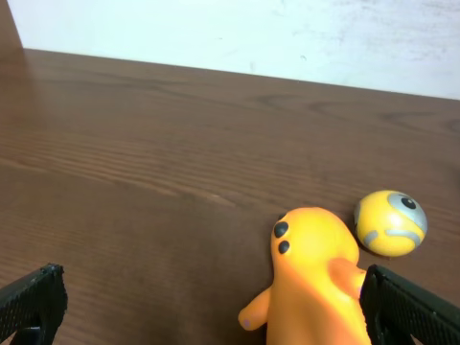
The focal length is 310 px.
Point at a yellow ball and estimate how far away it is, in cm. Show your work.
Pixel: (391, 220)
Edge pixels: (391, 191), (391, 256)
Apparent span = 256 - 191 = 65 px
Real span ≈ 5.6 cm
Depth = focal length × real span / apparent span = 310 × 5.6 / 65 = 26.7 cm
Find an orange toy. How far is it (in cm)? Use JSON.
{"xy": [308, 307], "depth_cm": 18.8}
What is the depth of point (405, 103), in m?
0.525
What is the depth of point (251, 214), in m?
0.321
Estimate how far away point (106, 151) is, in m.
0.394
